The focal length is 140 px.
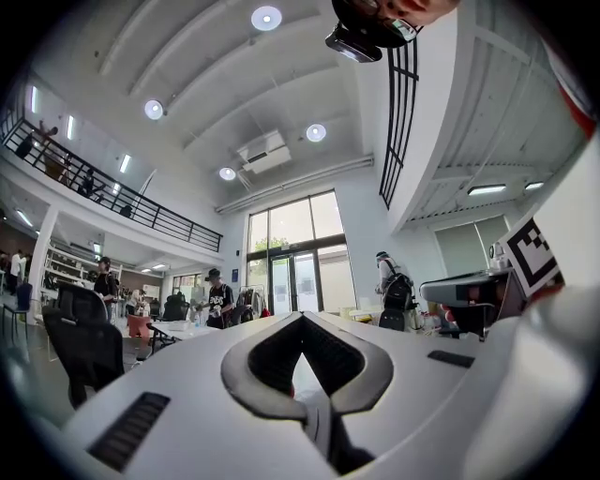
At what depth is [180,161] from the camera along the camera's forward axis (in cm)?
394.5

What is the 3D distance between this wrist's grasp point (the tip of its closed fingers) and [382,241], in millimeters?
4118

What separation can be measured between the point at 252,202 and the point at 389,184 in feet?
15.516

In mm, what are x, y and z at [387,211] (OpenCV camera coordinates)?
(2554, -873, 3697)

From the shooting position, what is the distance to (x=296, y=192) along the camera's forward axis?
4.925 m

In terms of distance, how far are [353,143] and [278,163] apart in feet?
9.365

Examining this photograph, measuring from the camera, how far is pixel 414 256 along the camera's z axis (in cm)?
313.4

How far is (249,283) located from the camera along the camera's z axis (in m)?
4.851

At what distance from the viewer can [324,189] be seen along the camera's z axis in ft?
15.842

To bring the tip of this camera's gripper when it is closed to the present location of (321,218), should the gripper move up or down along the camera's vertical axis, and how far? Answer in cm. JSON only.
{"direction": "up", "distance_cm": 81.0}

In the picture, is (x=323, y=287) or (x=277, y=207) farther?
(x=277, y=207)

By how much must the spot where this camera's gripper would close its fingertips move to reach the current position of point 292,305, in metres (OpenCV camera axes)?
(-0.259, 1.967, 4.123)

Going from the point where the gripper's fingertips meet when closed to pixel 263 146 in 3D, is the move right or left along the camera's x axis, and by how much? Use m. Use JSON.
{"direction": "left", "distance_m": 1.042}

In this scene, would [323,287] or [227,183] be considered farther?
[227,183]

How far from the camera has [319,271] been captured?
4.270 m

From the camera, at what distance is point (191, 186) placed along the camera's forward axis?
444.3 centimetres

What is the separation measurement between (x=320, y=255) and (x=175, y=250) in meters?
4.580

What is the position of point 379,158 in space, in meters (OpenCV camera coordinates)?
(2.278, -2.376, 3.424)

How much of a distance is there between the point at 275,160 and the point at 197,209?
3.439 metres

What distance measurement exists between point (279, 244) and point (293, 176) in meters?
2.551

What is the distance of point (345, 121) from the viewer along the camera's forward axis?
3.689m

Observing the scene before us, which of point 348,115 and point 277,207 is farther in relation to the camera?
point 277,207

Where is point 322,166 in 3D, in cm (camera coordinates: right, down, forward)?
(82.1, -268.4, 467.8)

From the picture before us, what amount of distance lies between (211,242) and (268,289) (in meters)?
2.975

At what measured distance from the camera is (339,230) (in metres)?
4.366
